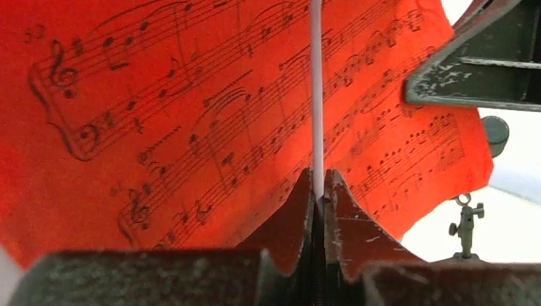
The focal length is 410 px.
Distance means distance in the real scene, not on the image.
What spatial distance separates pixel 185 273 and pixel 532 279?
0.093ft

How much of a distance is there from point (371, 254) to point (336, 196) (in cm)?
3.8

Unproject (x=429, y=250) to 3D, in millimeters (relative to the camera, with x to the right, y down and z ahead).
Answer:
(305, 188, 760)

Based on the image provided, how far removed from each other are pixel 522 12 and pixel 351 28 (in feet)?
0.331

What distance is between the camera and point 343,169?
0.196 m

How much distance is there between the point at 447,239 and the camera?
2.518 feet

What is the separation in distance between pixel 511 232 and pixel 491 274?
0.896m

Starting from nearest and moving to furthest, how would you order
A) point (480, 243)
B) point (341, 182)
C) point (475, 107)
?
1. point (341, 182)
2. point (475, 107)
3. point (480, 243)

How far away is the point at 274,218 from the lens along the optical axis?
0.099 m

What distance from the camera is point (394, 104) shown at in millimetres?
206

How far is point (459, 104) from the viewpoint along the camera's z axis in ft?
0.666

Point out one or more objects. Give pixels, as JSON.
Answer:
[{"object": "thin white wire", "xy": [317, 61]}]

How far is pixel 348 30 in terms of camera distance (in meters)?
0.177

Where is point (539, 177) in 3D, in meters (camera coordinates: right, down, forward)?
(0.585, 0.055, 0.821)

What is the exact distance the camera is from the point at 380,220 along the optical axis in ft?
0.671

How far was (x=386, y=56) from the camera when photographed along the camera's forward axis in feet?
0.649

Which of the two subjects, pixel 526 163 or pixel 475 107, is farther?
pixel 526 163

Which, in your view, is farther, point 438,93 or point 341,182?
point 438,93
